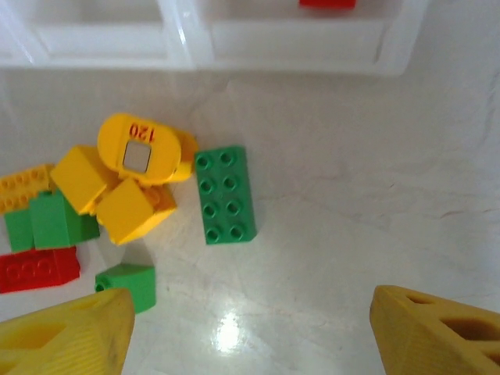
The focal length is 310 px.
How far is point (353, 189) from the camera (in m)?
0.200
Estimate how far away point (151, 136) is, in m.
0.198
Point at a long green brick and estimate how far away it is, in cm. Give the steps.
Position in the image: (226, 195)
Endpoints: (218, 148), (231, 243)
Span in the image = √((231 - 218)² + (243 - 148)²) = 96 px
Real span ≈ 6.2 cm
Distance from the camera = focal length · real span / span in the image = 310 · 6.2 / 96 = 20.0 cm
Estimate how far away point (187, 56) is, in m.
0.185
